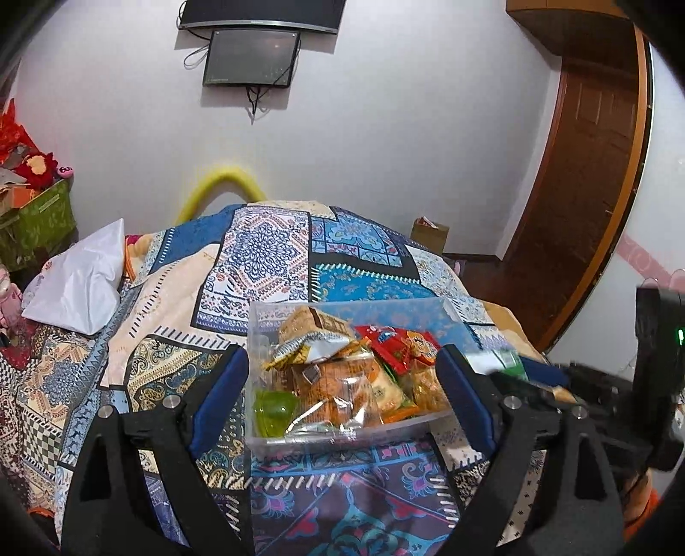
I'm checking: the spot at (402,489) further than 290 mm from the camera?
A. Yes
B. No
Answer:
B.
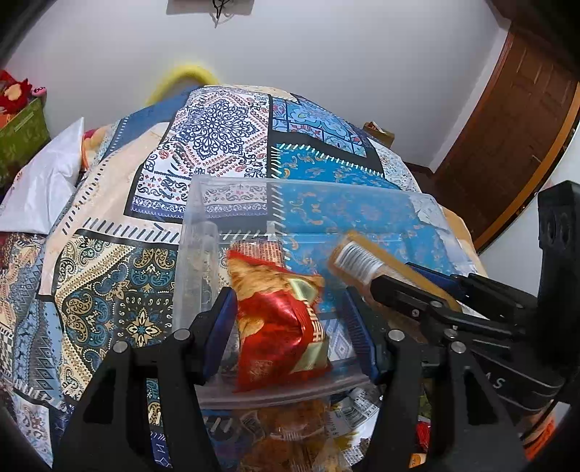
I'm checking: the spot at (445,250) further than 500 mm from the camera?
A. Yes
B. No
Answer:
B.
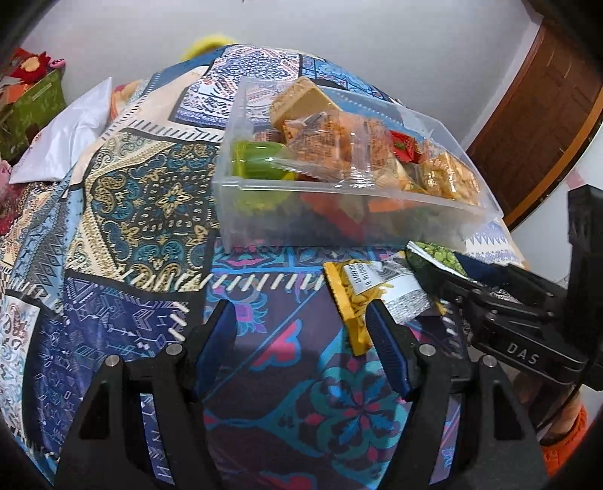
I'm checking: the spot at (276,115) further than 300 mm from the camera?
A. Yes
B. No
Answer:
B.
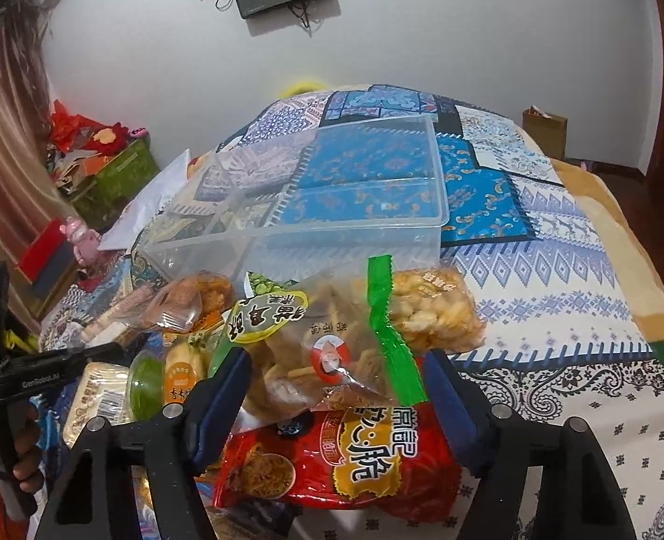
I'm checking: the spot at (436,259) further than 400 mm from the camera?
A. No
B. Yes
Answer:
A.
